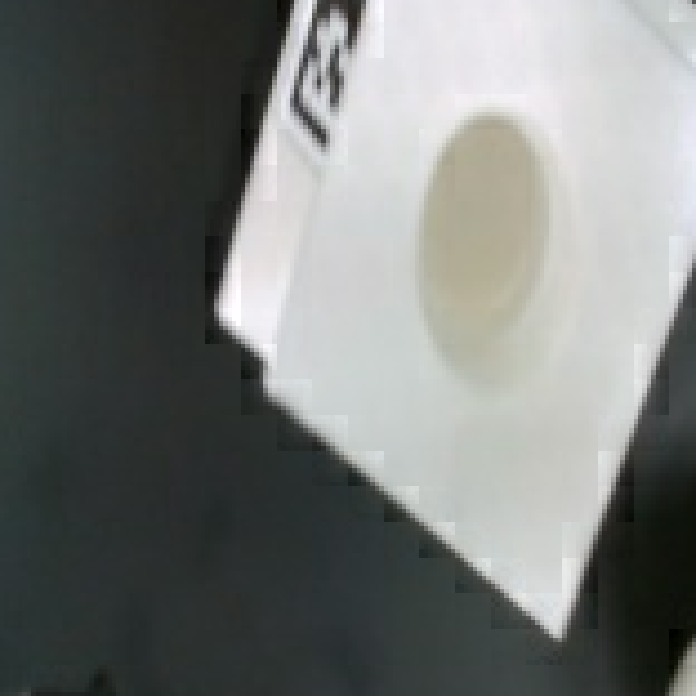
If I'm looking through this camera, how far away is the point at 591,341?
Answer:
Maybe 113 millimetres.
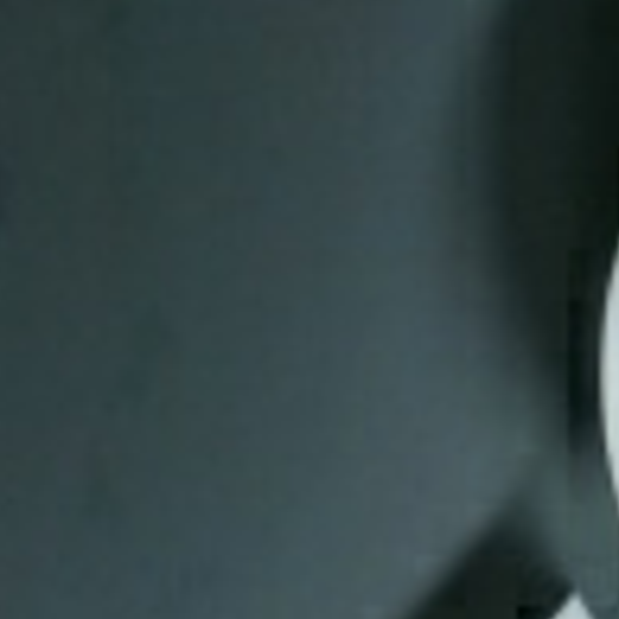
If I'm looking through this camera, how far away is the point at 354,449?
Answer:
Maybe 206 millimetres.
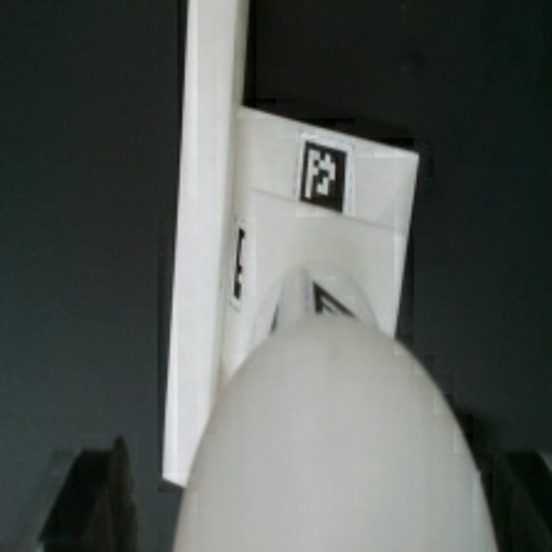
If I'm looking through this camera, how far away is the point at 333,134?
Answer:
Maybe 184 millimetres.
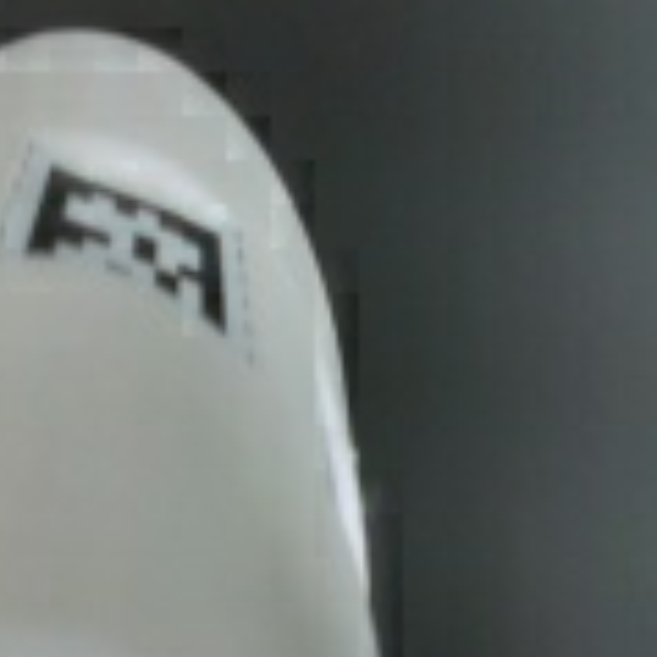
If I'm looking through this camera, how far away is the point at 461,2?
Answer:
Maybe 218 millimetres.
